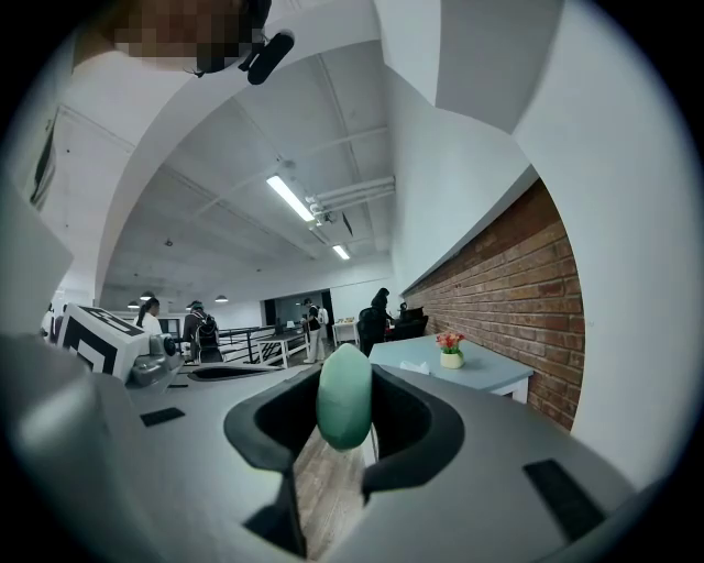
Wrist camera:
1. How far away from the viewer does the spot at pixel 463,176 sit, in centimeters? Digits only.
59
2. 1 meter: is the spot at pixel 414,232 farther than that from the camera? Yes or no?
yes
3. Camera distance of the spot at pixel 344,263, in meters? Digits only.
5.84
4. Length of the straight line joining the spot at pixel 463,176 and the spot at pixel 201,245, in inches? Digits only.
220
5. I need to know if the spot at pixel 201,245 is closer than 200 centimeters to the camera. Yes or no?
no
